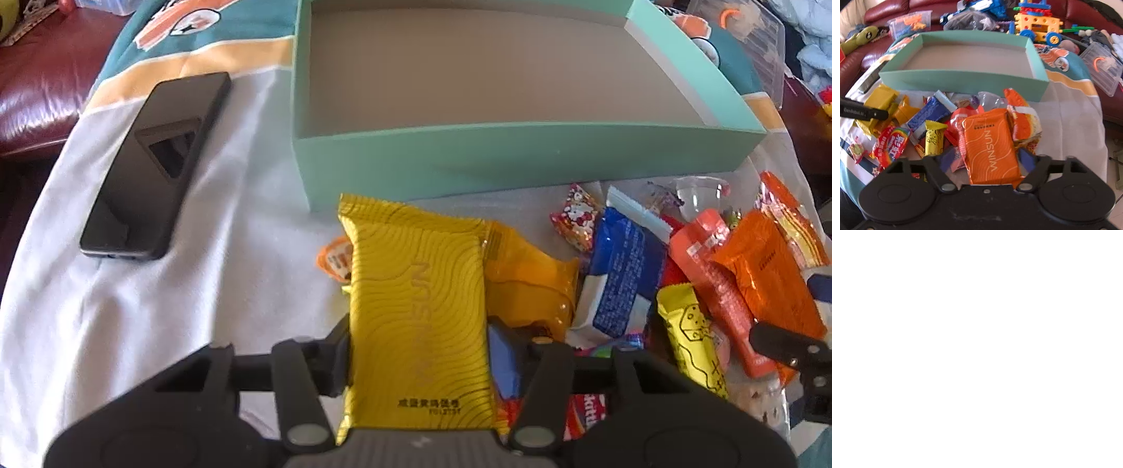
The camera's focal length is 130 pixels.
the teal box @ <963, 79> farther than the orange WINSUN pack @ <990, 147> by: 8.3 centimeters
the yellow pack @ <880, 101> farther than point <1036, 133> by: 3.8 centimeters
point <1024, 16> farther than point <1009, 181> by: 27.8 centimeters
point <896, 37> farther than point <1064, 208> by: 52.5 centimeters
point <942, 139> distance from lens: 18.8 centimeters
